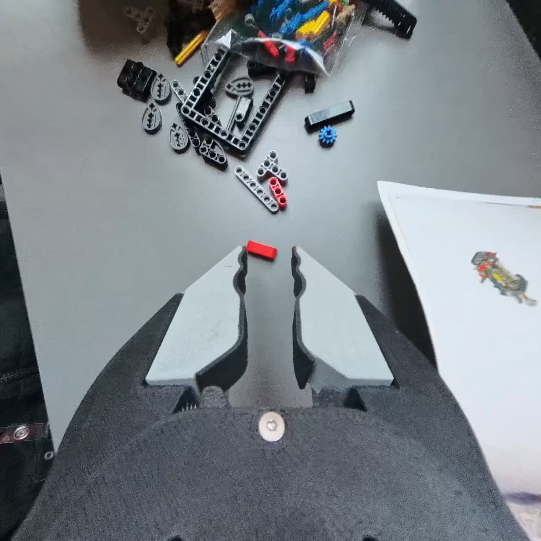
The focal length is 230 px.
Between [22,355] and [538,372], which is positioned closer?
[538,372]

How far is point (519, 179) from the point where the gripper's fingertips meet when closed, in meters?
0.201

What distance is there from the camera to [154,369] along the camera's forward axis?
0.065 meters

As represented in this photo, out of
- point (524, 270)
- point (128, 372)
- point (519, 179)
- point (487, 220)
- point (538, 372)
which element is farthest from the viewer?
point (519, 179)

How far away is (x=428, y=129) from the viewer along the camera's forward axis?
179mm

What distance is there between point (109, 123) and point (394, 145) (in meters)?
0.234

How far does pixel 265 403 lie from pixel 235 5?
1.029 ft

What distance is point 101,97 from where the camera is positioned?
0.625 ft

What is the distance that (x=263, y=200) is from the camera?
0.182m

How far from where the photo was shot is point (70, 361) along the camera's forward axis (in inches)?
7.18

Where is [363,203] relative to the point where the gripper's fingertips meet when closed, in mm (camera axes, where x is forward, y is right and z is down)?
(26, 74, -39)

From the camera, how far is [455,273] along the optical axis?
12.0 cm

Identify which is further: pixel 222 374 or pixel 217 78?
pixel 217 78

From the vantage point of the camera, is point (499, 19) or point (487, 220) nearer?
point (487, 220)

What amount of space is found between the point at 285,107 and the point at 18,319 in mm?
289

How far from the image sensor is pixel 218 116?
18.6 centimetres

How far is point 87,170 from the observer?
18.9 centimetres

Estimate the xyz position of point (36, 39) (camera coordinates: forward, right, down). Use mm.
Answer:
(194, -200, -198)

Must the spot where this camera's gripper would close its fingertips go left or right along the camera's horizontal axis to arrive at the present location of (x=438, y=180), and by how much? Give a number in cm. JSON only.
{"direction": "right", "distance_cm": 13.1}

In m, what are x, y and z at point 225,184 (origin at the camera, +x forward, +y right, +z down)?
(0.184, -0.036, -0.069)

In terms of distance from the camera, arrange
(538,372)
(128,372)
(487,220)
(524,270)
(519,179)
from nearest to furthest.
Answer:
1. (128,372)
2. (538,372)
3. (524,270)
4. (487,220)
5. (519,179)

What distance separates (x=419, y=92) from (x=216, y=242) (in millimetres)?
201

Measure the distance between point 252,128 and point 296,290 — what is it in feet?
0.463

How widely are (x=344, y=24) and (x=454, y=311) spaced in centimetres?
21.3

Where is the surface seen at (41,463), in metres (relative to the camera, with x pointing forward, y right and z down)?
(0.186, -0.187, 0.158)

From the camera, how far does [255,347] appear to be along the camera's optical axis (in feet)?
0.580

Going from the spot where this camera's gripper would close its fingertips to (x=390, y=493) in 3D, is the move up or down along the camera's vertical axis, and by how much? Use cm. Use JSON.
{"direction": "down", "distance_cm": 5.4}
